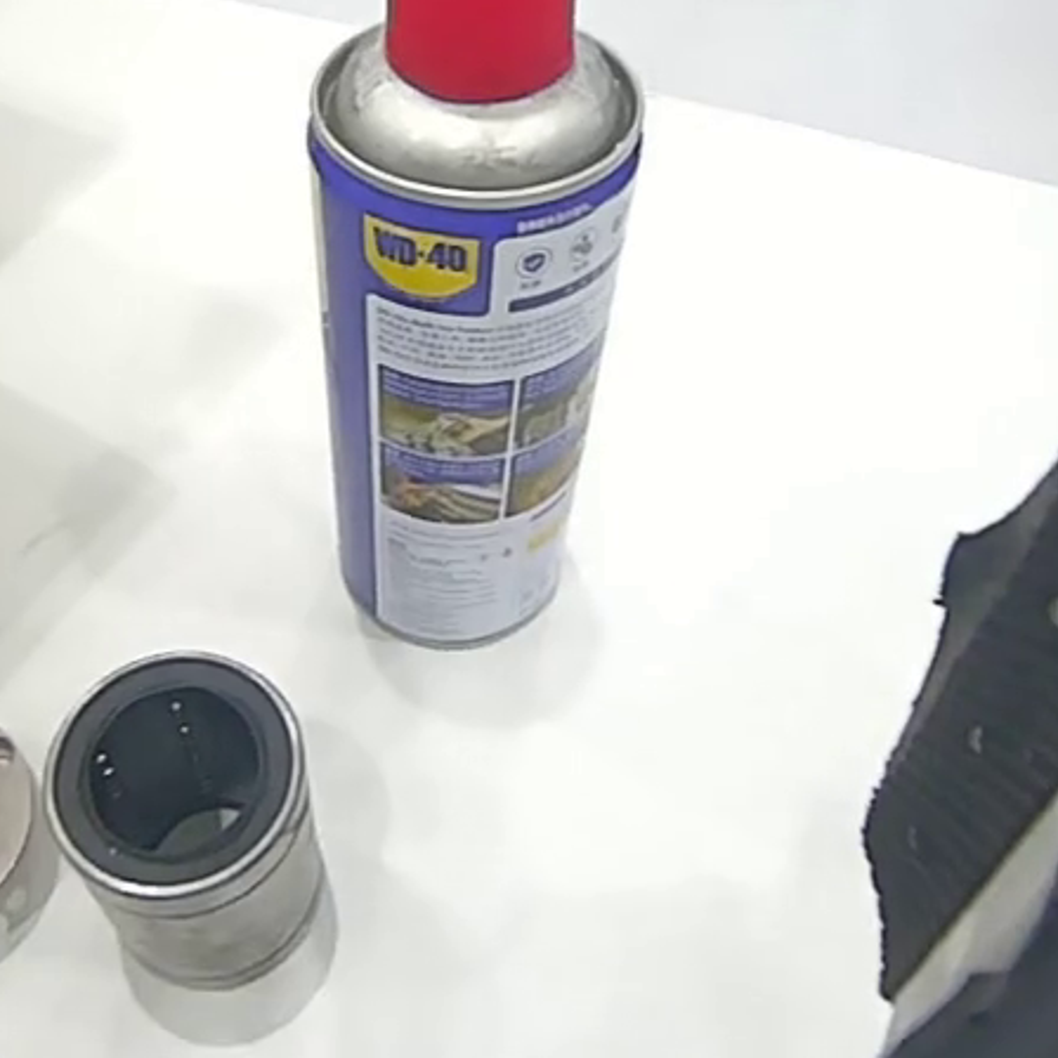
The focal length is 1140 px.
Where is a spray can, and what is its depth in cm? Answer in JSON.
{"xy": [475, 138], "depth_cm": 19.6}
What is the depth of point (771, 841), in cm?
28.0
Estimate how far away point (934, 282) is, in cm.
40.6
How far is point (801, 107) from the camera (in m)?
1.561
